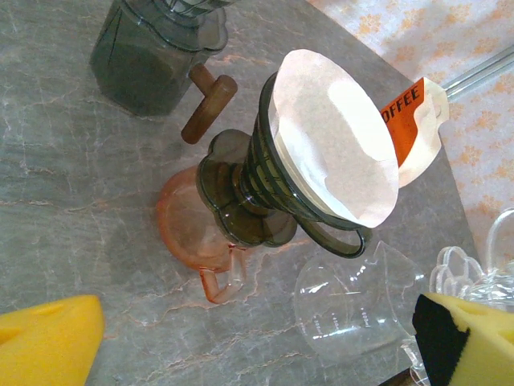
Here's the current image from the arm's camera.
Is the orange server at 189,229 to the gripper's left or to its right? left
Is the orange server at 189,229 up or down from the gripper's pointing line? down
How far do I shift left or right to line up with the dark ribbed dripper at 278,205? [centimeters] right by 1.2
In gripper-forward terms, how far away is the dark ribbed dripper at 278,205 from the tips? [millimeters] 98
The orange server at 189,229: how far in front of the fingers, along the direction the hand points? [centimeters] 14.6
